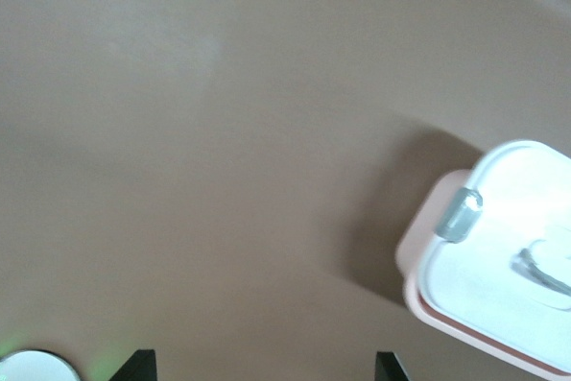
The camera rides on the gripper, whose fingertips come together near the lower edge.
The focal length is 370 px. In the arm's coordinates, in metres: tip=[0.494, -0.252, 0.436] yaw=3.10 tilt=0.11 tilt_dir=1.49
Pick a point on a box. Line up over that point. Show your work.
Box: at (516, 259)
Going straight down, the gripper lands at: (284, 220)
Error right in the picture: about 0.292 m
Error up in the picture: about -0.034 m
Picture right, in the arm's axes = (cos(yaw), sin(yaw)) = (cos(3.10), sin(3.10)) = (-0.999, 0.042)
Picture up, in the arm's axes = (-sin(yaw), cos(yaw)) = (-0.042, -0.999)
Move = error right * picture right + error up * picture up = 0.292 * (-0.999, 0.042) + (-0.034) * (-0.042, -0.999) = (-0.290, 0.046) m
Target = tip + move = (0.494, -0.252) + (-0.290, 0.046) = (0.204, -0.206) m
Length of the move = sqrt((-0.290)^2 + 0.046^2) = 0.294 m
Lined up before the move (within 0.02 m)? 0.294 >= 0.02, so no
